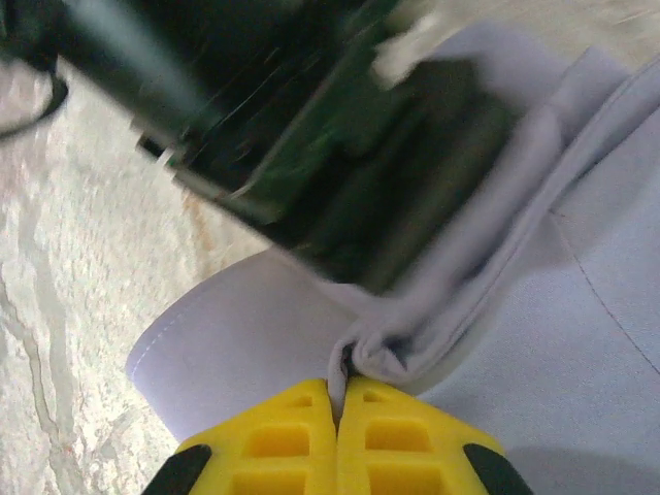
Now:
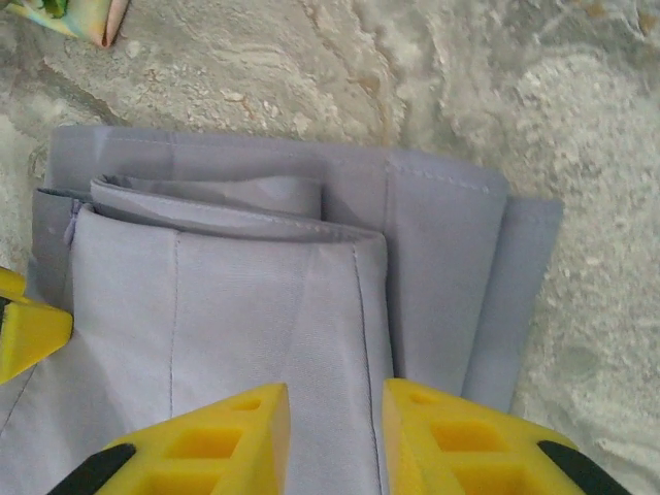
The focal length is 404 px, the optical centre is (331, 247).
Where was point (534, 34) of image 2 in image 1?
out of view
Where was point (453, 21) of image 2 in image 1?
out of view
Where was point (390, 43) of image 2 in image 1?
out of view
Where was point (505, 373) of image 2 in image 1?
out of view
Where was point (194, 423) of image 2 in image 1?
on the gripper
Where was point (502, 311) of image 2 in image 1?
out of view
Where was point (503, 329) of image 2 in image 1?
out of view
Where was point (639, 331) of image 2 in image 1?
out of view
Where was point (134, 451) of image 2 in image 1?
on the gripper
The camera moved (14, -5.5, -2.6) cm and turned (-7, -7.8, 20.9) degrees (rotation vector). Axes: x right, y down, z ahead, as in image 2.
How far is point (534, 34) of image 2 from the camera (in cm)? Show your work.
Same point in image 1: out of view, so can't triangulate
Estimated depth: about 13.9 cm
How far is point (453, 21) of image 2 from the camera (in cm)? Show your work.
Same point in image 1: out of view, so can't triangulate
Estimated depth: about 15.1 cm
